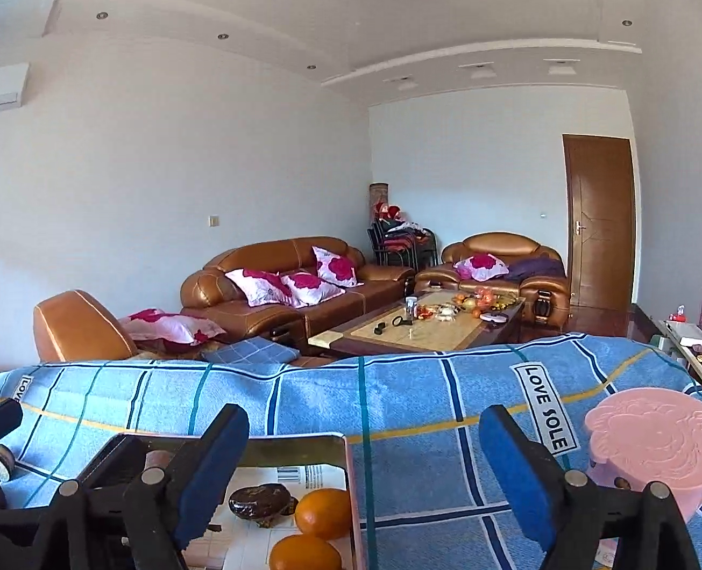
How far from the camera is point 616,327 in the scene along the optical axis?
8.441ft

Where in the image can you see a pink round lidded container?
(659, 445)

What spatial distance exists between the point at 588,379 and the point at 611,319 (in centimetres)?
371.4

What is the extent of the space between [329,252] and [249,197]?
0.944m

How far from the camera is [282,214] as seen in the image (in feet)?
10.658

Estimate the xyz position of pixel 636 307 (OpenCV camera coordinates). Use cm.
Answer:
(343.6, 16.2, 289.0)

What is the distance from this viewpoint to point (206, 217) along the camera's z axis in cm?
256.0

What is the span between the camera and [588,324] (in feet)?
9.013

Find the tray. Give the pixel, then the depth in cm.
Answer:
(347, 481), 17.5 cm

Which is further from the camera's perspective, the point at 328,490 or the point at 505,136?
the point at 505,136

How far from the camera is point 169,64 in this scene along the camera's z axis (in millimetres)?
2044

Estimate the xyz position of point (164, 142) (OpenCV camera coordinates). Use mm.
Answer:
(-1484, -1179, 2171)

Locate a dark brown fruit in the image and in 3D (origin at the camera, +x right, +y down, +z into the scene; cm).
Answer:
(259, 504), at (-6.0, 13.6, 16.9)

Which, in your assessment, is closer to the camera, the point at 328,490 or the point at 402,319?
the point at 328,490

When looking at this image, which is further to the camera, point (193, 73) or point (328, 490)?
point (193, 73)

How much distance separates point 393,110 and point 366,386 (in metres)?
4.775

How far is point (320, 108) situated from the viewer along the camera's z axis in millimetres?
3625

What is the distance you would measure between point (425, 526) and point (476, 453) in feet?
0.242

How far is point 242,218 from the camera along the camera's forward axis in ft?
9.371

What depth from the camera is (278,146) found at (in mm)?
3170
